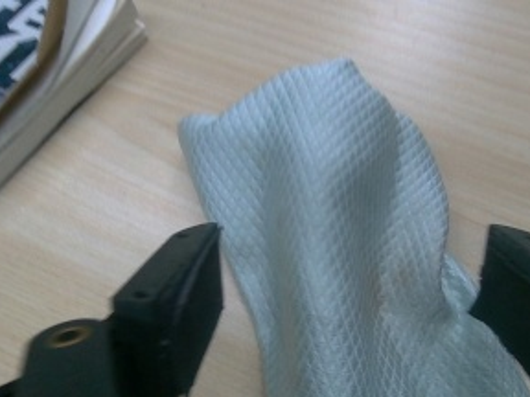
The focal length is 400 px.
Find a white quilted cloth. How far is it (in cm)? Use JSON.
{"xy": [389, 370], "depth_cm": 10.4}
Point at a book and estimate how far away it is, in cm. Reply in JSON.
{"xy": [10, 98], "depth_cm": 15.1}
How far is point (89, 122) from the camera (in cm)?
15.9
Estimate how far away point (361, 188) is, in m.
0.123
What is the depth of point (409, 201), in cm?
13.6
